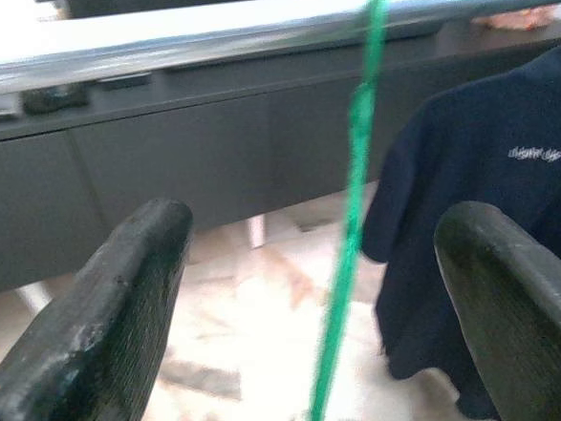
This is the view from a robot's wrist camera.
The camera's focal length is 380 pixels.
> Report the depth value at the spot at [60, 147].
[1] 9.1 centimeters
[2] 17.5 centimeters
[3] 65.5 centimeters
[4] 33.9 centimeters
3
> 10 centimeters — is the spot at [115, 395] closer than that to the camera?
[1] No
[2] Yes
2
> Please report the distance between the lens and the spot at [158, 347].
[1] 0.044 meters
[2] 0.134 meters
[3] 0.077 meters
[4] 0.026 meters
3
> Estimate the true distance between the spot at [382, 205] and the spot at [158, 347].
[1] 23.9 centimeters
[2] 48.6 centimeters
2
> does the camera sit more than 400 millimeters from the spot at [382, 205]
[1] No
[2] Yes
2
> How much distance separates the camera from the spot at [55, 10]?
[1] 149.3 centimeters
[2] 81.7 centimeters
2
